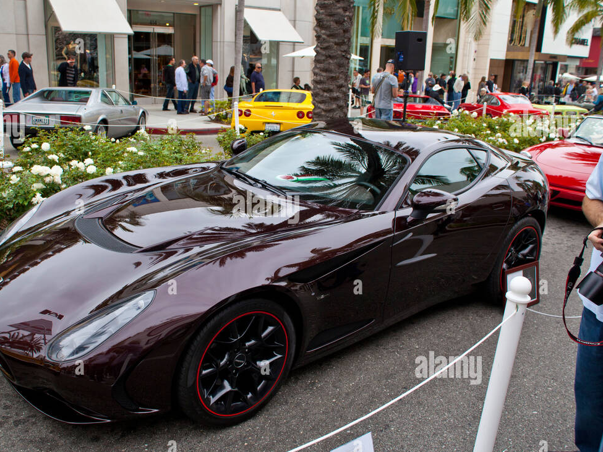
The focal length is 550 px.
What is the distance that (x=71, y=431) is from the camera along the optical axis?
2672 millimetres

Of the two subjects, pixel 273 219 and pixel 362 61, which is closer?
pixel 273 219

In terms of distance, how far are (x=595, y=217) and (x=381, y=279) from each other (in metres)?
1.28

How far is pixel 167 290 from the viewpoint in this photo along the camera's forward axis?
253 cm

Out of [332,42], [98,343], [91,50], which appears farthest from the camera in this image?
[91,50]

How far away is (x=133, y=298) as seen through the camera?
2.52m

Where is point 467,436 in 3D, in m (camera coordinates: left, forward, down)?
(-0.86, 2.87, 1.09)

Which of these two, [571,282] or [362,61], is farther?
[362,61]

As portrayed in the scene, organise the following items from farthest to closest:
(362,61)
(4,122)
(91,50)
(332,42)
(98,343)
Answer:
(362,61), (91,50), (4,122), (332,42), (98,343)

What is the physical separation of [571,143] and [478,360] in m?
5.90

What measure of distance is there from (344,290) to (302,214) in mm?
546

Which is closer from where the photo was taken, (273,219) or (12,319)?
(12,319)

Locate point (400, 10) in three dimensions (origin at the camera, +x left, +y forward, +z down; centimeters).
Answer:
(-334, 1897, -734)

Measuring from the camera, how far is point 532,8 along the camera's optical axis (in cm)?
4624

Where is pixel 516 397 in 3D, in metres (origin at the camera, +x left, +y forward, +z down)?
(-1.26, 3.29, 1.01)

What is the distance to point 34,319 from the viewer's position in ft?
8.26

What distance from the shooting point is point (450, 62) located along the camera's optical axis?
125 ft

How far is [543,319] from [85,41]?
795 inches

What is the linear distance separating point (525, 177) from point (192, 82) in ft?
54.9

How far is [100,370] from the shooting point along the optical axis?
2.32 m

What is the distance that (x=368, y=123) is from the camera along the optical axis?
14.7 ft

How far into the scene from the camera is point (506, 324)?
6.63 ft

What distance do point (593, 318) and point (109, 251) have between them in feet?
7.72
